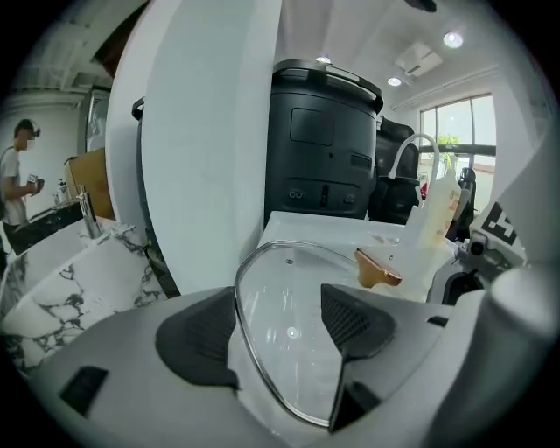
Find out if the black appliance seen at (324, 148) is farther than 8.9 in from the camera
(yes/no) Yes.
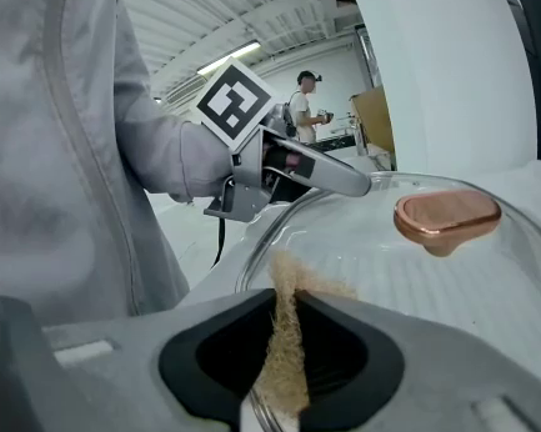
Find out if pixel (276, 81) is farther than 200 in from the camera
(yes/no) No.
